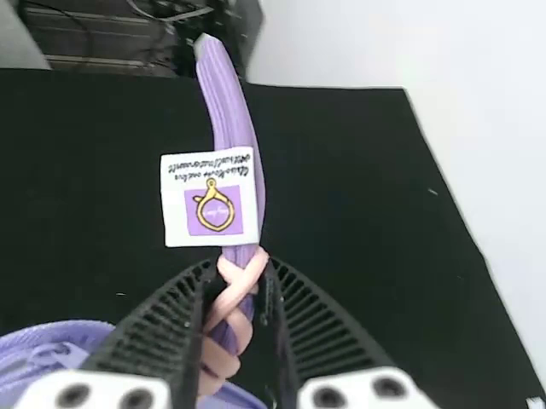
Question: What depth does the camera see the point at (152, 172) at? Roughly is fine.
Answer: About 43 cm.

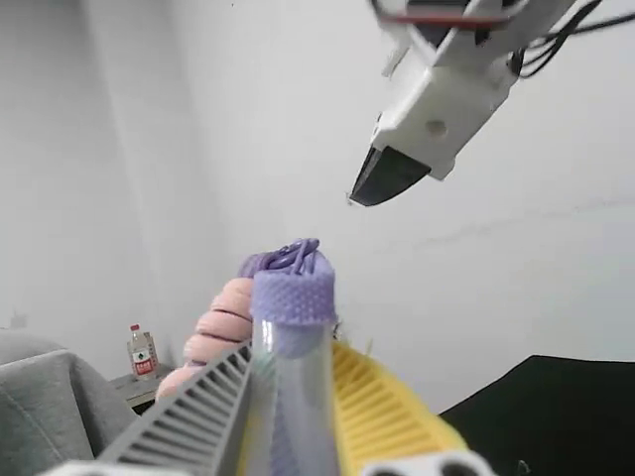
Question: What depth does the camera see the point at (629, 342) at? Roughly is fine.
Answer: About 63 cm.

